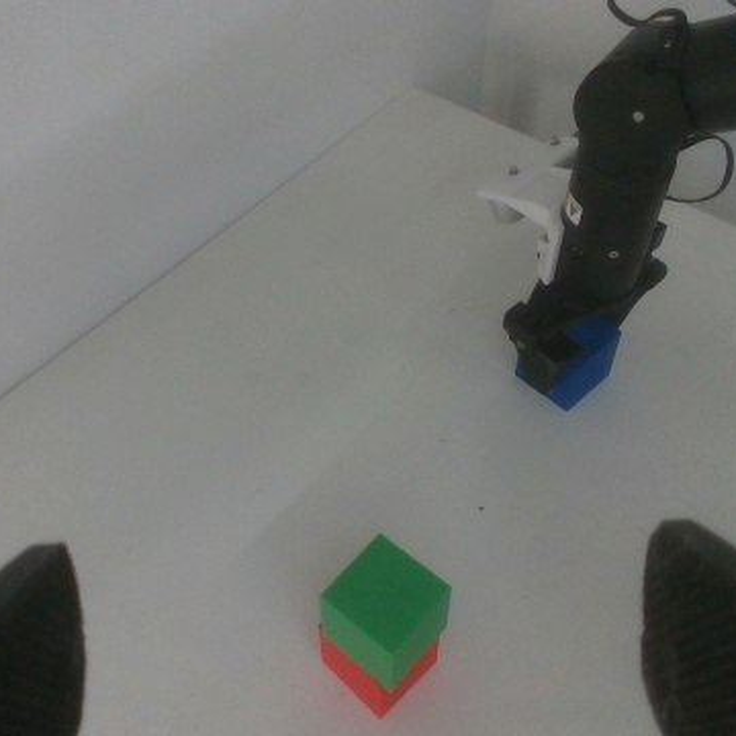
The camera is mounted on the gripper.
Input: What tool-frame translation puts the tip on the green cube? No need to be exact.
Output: right by 0.02 meters, down by 0.22 meters, forward by 0.30 meters
